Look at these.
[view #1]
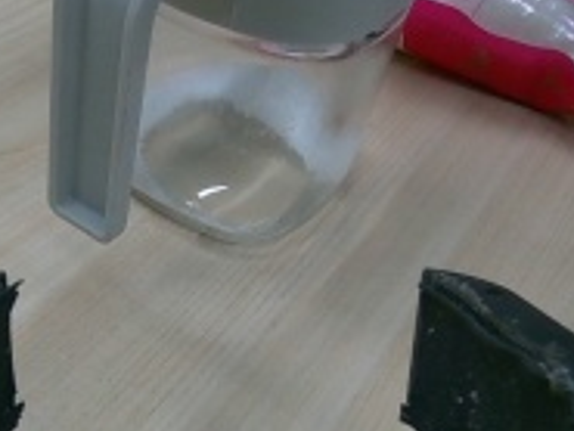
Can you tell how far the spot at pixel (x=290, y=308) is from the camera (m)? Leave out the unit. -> 0.191
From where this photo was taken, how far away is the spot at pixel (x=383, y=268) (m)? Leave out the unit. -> 0.211
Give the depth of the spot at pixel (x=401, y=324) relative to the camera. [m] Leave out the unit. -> 0.196
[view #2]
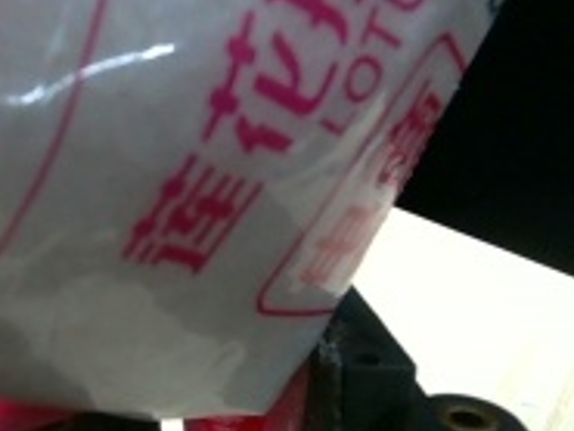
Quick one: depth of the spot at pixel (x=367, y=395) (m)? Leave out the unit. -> 0.076
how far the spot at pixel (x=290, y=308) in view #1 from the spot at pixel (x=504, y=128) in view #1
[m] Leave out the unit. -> 0.137
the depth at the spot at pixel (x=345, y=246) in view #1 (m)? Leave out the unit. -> 0.215
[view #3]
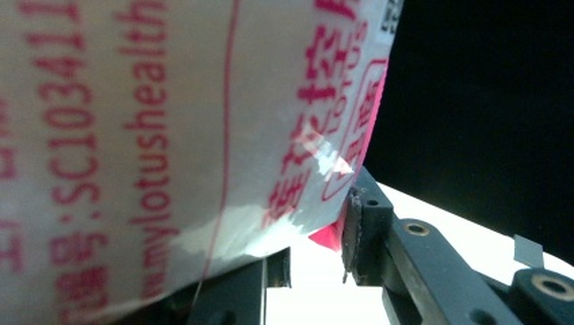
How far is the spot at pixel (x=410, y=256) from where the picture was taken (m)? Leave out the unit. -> 0.065
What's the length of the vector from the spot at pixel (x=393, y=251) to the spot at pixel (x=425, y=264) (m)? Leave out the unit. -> 0.012
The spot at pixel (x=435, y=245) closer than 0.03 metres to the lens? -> no
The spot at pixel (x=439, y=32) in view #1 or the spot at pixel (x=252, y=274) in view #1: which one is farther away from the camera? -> spot at pixel (x=439, y=32) in view #1
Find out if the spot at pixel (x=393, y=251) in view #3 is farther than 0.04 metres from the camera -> yes
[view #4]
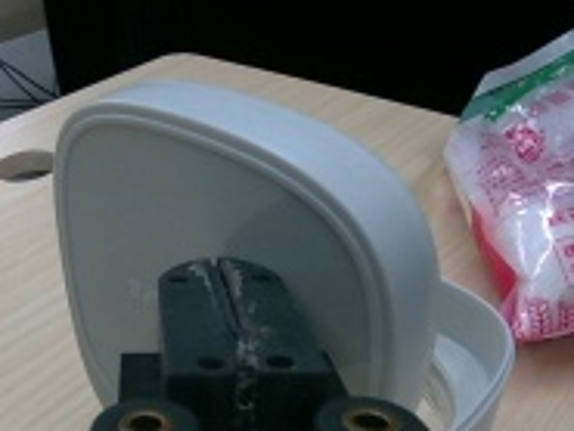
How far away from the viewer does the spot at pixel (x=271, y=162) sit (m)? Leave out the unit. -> 0.105
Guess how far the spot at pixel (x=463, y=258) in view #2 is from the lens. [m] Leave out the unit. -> 0.308
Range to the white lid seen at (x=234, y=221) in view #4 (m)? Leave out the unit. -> 0.123
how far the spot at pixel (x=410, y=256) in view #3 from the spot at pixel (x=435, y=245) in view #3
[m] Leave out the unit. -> 0.008
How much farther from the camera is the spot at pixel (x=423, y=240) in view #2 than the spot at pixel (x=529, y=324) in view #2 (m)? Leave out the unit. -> 0.046
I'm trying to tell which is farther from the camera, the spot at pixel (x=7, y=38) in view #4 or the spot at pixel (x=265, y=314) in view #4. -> spot at pixel (x=7, y=38) in view #4
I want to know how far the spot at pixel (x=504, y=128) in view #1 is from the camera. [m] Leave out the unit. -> 0.284
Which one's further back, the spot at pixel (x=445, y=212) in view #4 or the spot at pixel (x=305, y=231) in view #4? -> spot at pixel (x=445, y=212) in view #4
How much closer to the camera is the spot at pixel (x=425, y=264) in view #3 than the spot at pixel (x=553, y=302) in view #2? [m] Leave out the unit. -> 0.227
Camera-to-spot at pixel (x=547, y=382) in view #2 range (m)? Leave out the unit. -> 0.240
